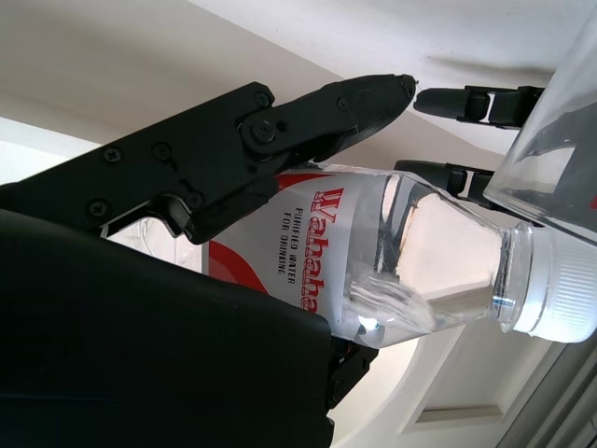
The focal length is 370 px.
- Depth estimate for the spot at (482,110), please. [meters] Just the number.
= 0.268
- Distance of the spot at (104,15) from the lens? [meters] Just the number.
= 0.521
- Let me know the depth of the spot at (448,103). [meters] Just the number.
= 0.279
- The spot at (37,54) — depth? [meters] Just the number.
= 0.528
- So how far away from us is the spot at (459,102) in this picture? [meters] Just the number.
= 0.273
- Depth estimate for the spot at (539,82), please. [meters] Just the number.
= 0.248
